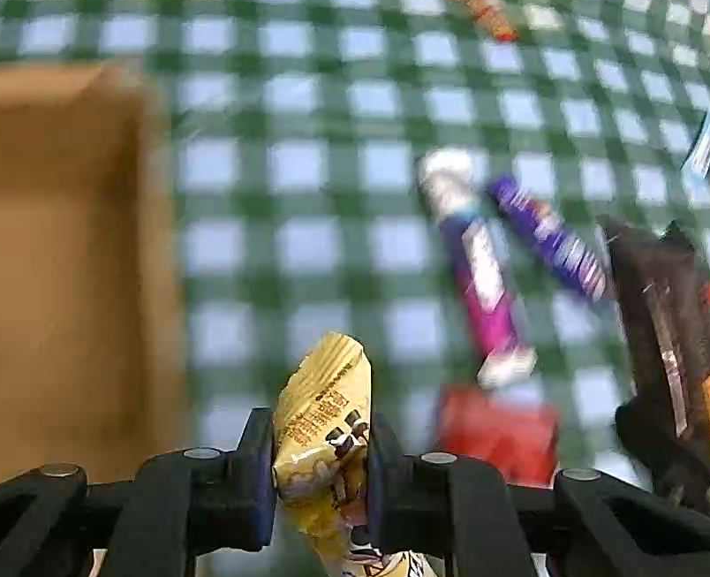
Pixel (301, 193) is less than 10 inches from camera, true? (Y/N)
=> N
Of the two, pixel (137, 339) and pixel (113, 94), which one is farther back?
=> I think pixel (137, 339).
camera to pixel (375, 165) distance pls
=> 17.3 inches, roughly.
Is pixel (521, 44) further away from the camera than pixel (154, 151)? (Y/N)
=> Y
